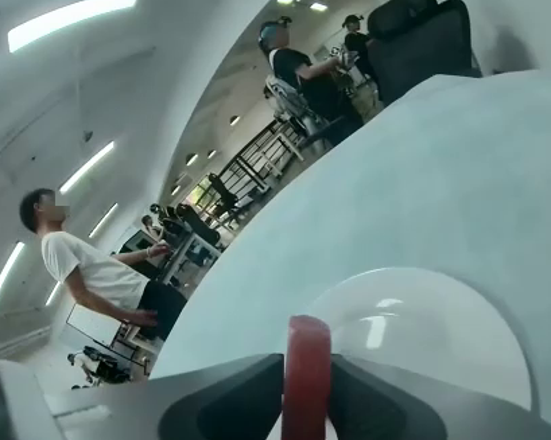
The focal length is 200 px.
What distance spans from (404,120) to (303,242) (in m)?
0.269

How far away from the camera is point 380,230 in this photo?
173 millimetres

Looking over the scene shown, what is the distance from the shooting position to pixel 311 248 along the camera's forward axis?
0.793 ft

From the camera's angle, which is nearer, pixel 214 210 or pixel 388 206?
pixel 388 206

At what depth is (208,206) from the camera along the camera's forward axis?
4.752 metres

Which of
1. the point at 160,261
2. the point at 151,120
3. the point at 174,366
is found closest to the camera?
the point at 174,366

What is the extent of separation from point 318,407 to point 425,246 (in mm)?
128

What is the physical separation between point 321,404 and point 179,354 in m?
0.381

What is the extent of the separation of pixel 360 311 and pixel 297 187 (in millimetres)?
354

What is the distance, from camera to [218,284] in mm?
405

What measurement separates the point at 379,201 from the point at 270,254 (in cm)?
18.2

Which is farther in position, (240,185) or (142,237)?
(240,185)

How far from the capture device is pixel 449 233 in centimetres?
11.5

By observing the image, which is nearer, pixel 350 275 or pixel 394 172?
pixel 350 275

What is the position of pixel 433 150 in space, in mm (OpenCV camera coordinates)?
(173, -87, 190)

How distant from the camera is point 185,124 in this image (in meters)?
3.984

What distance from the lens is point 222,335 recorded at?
0.261m

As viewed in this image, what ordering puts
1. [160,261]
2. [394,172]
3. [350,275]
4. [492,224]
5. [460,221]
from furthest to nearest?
[160,261]
[394,172]
[350,275]
[460,221]
[492,224]

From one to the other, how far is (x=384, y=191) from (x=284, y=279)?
0.155 metres

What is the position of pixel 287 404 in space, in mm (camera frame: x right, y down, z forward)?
(2, 77, 65)

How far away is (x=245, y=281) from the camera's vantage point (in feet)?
1.042

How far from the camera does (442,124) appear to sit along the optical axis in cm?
20.8

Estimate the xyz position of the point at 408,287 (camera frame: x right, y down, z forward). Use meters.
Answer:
(0.082, 0.040, 0.104)
